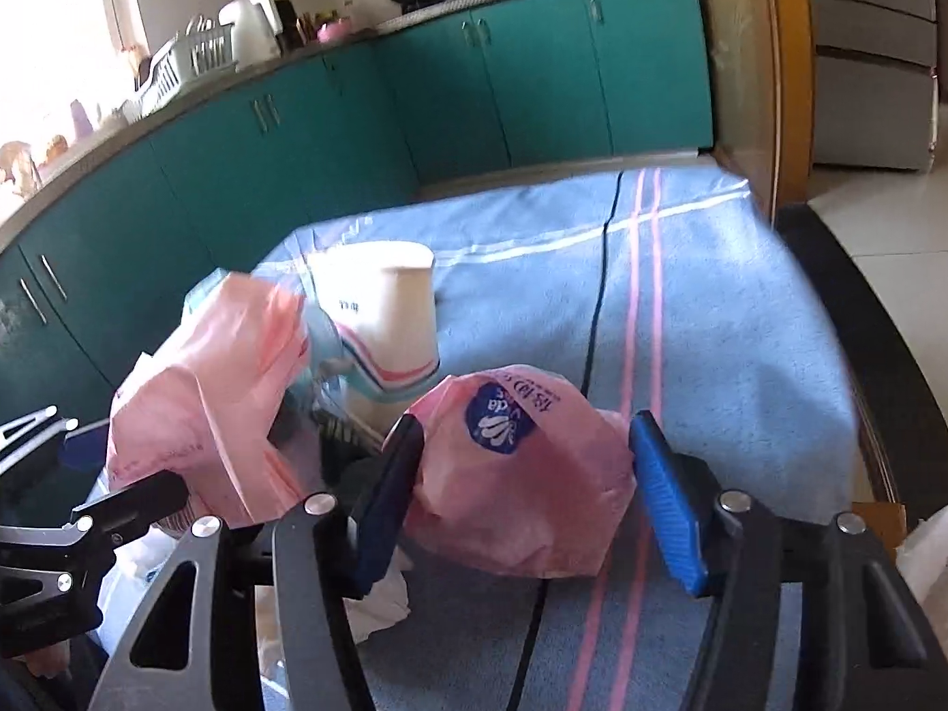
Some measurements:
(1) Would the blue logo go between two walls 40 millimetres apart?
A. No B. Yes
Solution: B. Yes
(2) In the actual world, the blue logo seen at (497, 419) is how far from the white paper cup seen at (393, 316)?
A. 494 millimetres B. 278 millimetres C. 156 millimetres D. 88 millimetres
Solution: D. 88 millimetres
